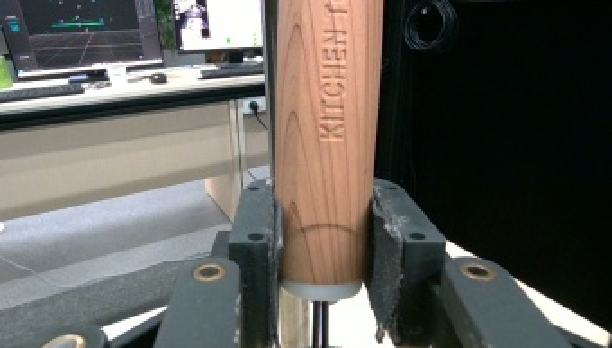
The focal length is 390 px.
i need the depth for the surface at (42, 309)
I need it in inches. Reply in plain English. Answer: It's 57.9 inches away.
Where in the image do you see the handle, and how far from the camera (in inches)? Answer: (326, 128), 3.5 inches
